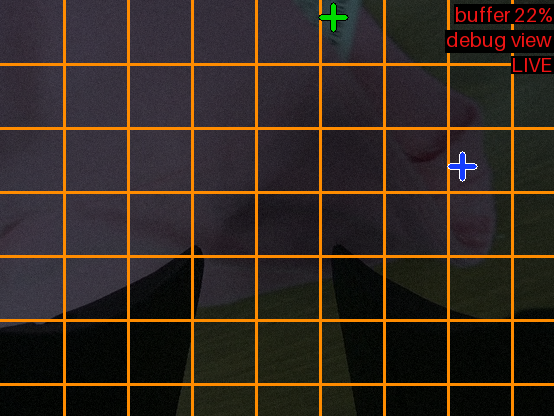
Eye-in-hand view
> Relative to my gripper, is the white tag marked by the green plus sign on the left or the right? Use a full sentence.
Horizontally, the white tag marked by the green plus sign is offset from the gripper to the right.
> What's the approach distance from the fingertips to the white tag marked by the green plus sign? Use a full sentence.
Looking down the gripper's axis, the fingertips are behind the white tag marked by the green plus sign by 4.1 centimetres.
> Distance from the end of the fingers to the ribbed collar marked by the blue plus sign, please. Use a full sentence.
The gap between the jaw tips and the ribbed collar marked by the blue plus sign is about 8.5 centimetres.
